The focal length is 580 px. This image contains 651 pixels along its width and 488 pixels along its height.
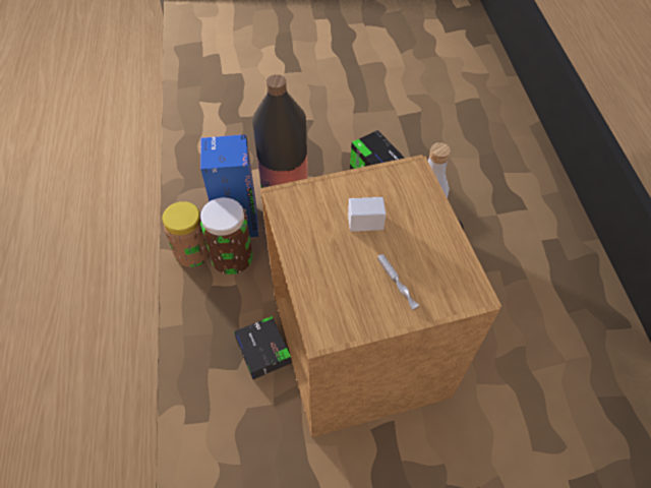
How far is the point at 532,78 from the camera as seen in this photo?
1293 mm

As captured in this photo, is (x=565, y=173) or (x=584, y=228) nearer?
(x=584, y=228)

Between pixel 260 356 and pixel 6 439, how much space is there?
116.4 centimetres

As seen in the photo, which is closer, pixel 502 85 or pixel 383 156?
pixel 383 156

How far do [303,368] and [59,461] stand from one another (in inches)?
42.43

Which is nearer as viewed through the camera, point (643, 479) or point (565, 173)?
point (643, 479)

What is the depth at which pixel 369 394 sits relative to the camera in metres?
0.801

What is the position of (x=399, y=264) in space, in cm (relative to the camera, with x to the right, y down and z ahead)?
(9.0, 2.5, 71.2)

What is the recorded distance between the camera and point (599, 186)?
42.55 inches

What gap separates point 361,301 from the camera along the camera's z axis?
68.3 cm

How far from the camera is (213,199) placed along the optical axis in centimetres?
99.5

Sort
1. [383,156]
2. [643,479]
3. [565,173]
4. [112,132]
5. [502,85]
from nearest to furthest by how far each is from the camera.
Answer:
[643,479] < [383,156] < [565,173] < [502,85] < [112,132]

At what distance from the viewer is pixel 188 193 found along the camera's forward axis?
1.158m

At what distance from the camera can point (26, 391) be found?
175.4cm

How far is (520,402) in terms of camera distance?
0.924m

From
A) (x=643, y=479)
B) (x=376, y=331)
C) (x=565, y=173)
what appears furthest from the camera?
(x=565, y=173)

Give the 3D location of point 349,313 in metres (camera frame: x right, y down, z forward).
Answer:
(0.028, 0.081, 0.674)

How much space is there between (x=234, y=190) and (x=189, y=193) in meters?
0.212

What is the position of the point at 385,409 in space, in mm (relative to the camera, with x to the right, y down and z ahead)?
(89, 248, 875)

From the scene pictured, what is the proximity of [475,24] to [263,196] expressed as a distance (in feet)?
3.193

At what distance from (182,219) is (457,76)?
753 mm

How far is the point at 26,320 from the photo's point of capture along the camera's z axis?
1.887 m

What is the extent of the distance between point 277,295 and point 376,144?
35.6 centimetres
